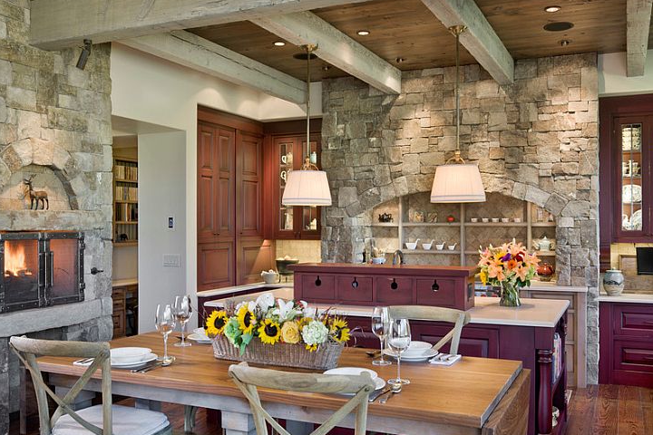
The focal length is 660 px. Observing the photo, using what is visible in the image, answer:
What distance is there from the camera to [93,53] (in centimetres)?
506

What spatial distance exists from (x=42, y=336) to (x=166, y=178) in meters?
2.12

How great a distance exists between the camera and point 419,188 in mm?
6646

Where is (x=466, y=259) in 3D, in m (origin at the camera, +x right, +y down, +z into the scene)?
(1.46, 0.44, 6.79)

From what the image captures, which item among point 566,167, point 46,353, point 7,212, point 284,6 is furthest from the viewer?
point 566,167

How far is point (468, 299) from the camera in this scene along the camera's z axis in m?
4.24

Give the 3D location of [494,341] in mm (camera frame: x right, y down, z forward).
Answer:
(1015, 747, 3914)

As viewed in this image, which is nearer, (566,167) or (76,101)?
(76,101)

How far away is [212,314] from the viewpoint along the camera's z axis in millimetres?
2827

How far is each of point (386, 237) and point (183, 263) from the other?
224cm

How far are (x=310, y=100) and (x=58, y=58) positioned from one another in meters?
3.06

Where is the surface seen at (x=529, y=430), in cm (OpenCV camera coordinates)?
(119, 124, 377)

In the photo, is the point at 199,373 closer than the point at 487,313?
Yes

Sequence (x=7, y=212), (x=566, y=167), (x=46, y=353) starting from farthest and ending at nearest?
(x=566, y=167)
(x=7, y=212)
(x=46, y=353)

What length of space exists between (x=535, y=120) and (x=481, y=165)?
2.13 ft

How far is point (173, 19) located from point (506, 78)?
3327mm

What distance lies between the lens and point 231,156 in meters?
7.12

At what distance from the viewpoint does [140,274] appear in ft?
21.5

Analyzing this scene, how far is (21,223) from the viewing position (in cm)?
443

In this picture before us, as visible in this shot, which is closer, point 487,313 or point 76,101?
point 487,313

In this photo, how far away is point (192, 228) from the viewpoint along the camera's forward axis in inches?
250

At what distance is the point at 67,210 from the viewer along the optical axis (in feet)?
15.9

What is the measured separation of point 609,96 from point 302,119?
3213 millimetres
